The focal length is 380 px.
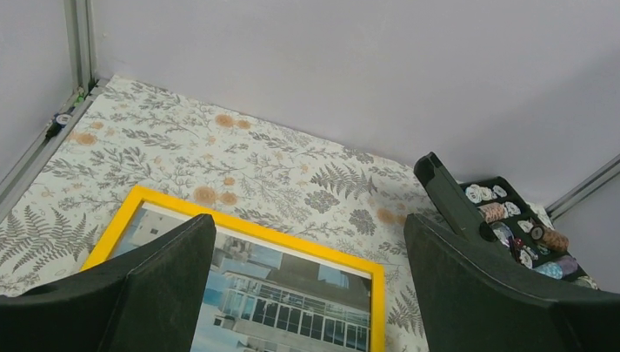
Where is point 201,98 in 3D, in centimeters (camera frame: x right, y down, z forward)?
(-23.0, -16.3, 79.3)

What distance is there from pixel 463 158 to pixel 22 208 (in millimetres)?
864

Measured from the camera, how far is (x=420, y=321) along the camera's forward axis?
0.631 m

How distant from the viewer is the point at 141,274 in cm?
8.6

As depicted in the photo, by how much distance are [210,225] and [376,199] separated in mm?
671

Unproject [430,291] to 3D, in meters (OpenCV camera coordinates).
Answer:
(0.038, 0.037, 0.118)

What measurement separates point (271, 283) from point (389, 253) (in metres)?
0.246

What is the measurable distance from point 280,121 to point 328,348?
1.567 ft

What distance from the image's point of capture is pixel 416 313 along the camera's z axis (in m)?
0.640

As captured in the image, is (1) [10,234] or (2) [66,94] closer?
(1) [10,234]

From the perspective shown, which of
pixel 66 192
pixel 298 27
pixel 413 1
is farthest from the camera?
pixel 298 27

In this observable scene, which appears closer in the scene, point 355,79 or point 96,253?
point 96,253

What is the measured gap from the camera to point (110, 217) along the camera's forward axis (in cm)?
56.2

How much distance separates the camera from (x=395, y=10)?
0.638m

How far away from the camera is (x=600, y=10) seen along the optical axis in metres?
0.624

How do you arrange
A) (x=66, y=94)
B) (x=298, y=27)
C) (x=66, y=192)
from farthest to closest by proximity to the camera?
(x=66, y=94) → (x=298, y=27) → (x=66, y=192)

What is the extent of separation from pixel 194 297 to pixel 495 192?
0.891 metres

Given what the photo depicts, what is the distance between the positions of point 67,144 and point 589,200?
45.90 inches

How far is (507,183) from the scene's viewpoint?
91.2 cm

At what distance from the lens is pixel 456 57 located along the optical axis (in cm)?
70.1

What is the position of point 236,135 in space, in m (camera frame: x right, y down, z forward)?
(-0.149, -0.083, 0.769)

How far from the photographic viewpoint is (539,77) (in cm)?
72.5

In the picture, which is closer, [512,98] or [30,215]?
[30,215]
